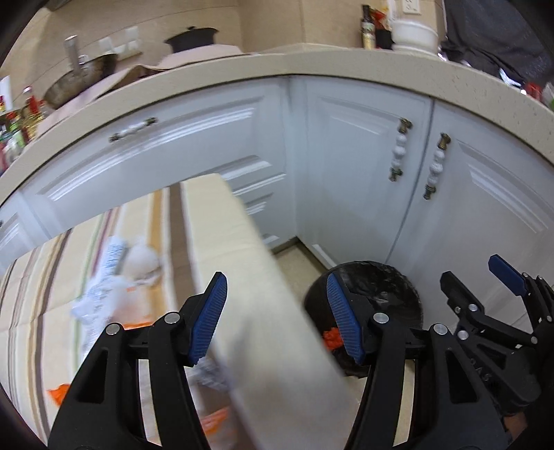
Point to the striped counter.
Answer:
(242, 270)

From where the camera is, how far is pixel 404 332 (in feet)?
0.20

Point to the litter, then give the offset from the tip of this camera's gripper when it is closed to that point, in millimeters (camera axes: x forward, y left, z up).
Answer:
(114,284), offset (46, 179, -32)

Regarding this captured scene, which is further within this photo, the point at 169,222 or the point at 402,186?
the point at 402,186

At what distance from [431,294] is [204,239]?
0.47m

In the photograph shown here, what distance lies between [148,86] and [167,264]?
376 millimetres

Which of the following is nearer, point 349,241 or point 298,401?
point 298,401

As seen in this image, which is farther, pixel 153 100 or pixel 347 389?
pixel 153 100

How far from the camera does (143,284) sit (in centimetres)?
19.8

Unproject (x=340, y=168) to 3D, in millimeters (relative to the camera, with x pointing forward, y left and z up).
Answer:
(497, -153, 134)

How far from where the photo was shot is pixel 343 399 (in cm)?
11.4

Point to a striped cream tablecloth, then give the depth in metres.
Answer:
(215, 222), 0.274 metres

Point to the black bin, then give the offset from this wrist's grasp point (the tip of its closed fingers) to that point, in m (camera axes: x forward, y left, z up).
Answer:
(391, 287), offset (0.322, -0.278, -0.122)

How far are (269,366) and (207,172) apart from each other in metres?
0.51

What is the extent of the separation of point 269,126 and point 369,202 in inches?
13.31

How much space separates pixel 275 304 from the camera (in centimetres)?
18.2

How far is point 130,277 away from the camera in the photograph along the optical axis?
208mm

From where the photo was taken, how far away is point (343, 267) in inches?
18.70

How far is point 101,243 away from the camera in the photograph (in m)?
0.26

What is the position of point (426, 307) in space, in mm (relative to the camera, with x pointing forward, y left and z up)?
(386, -350, -199)

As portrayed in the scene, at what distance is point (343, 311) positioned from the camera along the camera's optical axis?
8.8 centimetres
